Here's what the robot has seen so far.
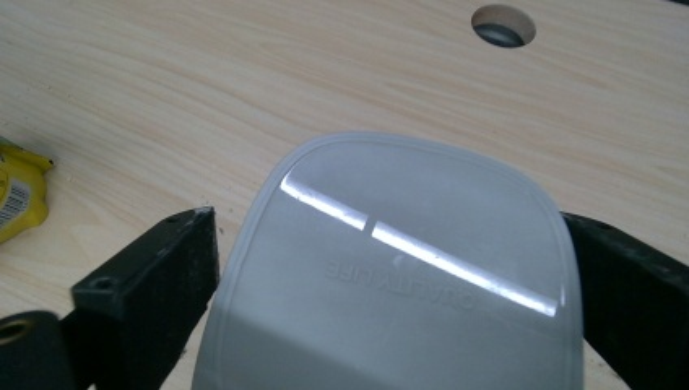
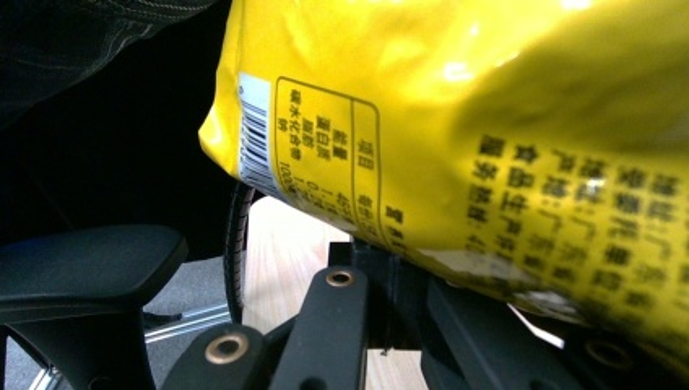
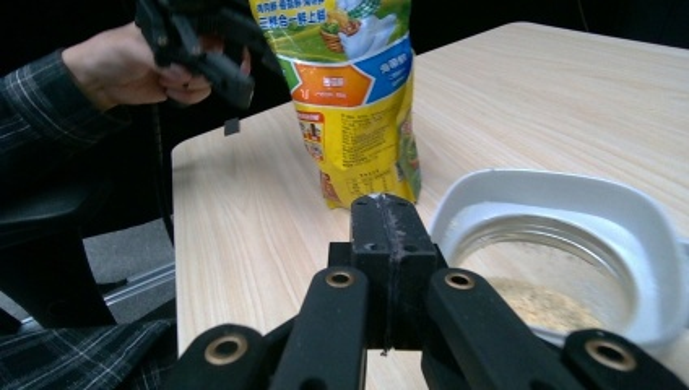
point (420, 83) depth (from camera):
19.0 in
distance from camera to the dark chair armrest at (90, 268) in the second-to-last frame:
10.6 in
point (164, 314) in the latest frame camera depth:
14.3 in
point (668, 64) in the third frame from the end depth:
10.0 in
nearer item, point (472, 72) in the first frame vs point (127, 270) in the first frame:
point (127, 270) in the first frame
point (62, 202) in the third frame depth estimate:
13.0 in
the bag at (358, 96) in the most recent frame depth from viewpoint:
8.9 in
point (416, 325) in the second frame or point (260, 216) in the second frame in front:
point (416, 325) in the second frame
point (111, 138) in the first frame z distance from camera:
8.9 in
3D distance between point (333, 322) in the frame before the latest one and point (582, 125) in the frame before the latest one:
1.8 in
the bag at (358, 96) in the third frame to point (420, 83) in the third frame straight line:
11.3 in
